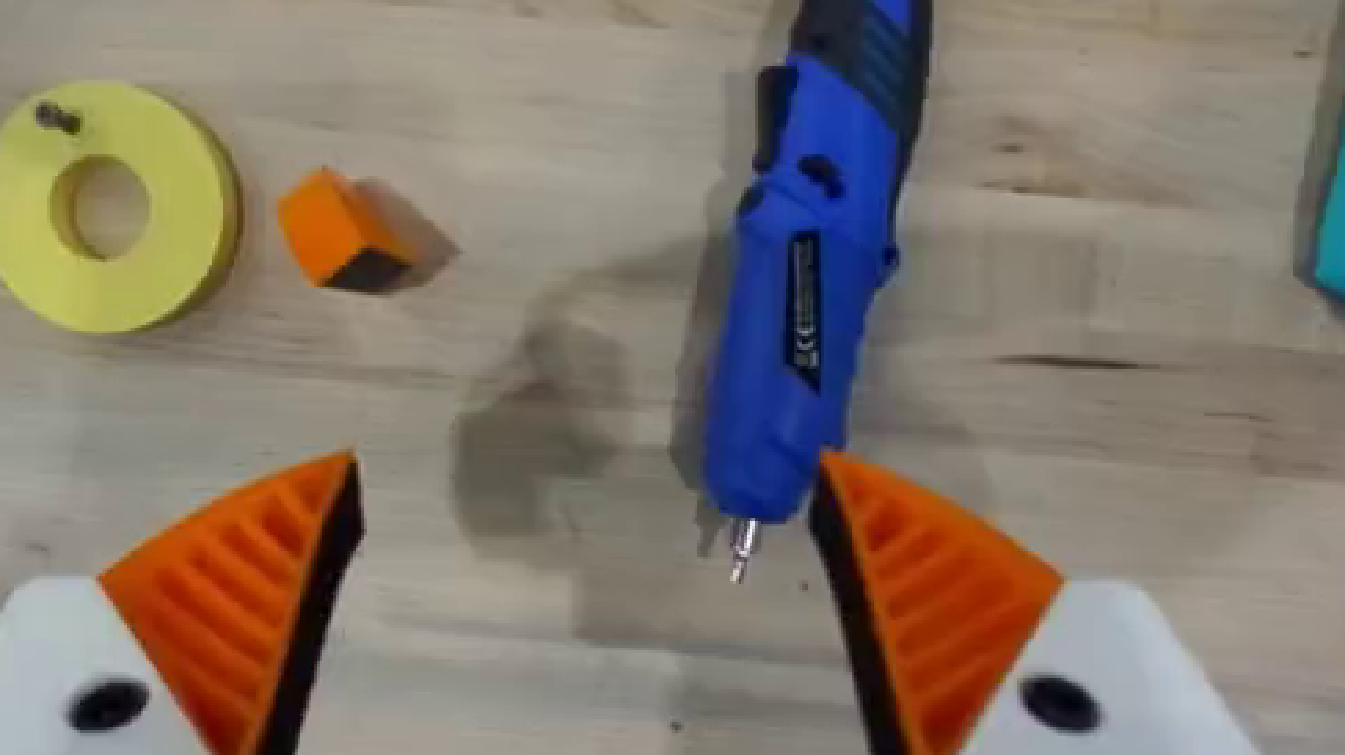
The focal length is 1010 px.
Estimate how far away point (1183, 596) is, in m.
0.38
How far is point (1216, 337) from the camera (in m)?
0.37
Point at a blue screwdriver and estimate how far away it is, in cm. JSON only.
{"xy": [839, 97], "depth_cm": 32.8}
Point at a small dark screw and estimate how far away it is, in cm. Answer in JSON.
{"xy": [56, 117], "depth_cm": 35.2}
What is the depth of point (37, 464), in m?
0.38
